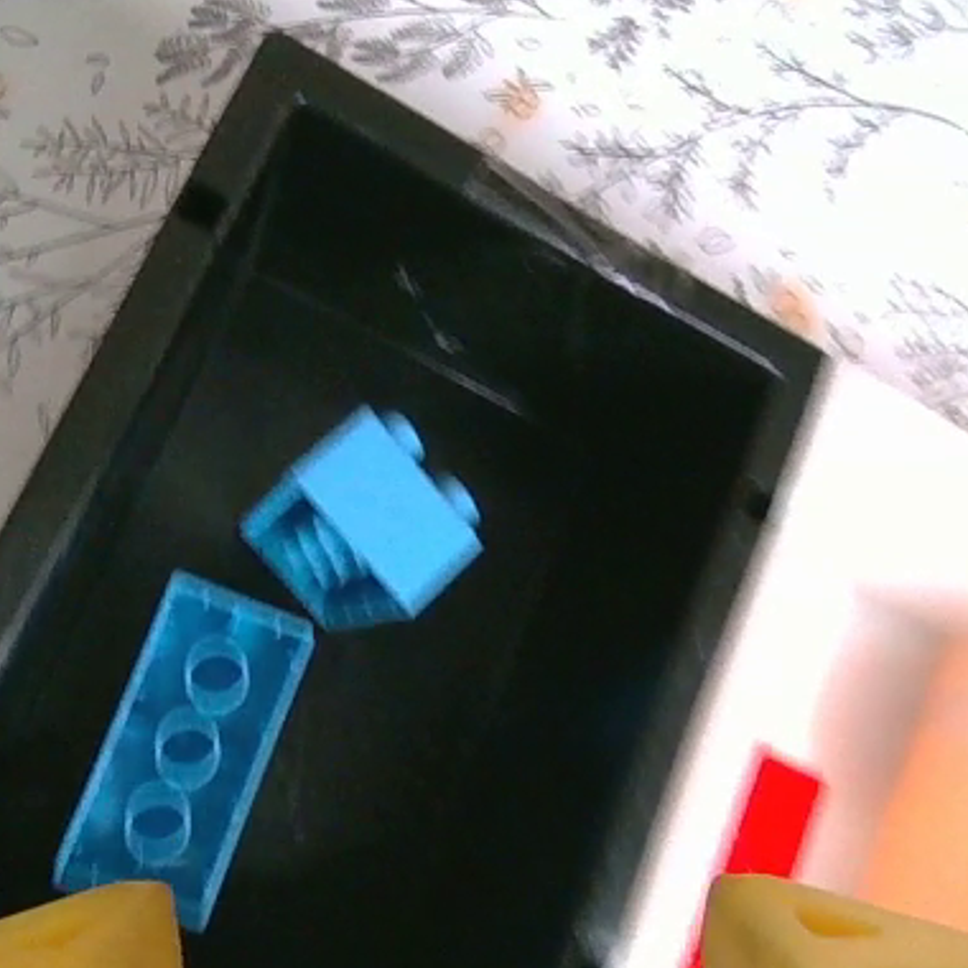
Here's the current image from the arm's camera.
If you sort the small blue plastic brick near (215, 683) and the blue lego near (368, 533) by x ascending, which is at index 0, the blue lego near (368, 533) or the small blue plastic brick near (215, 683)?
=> the small blue plastic brick
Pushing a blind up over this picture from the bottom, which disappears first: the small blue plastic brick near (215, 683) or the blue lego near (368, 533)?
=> the small blue plastic brick
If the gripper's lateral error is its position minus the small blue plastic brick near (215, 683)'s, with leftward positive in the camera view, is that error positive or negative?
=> negative
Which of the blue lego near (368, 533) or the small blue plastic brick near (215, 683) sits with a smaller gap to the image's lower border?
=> the small blue plastic brick
